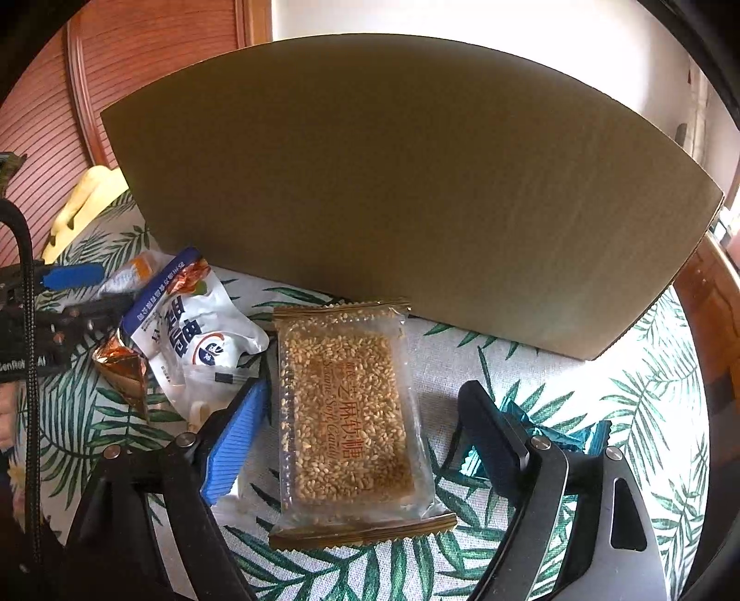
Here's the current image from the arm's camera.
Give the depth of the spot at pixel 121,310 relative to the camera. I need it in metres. Estimated at 0.124 m.
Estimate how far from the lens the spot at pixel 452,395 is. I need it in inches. Looks like 4.6 in.
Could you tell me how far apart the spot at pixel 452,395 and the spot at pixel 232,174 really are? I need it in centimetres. Best guess: 13.3 cm.
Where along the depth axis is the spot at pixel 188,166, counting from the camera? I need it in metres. Somewhere near 0.101 m.
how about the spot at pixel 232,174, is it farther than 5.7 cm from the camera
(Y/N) Y
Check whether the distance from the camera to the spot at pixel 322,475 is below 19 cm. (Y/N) Y
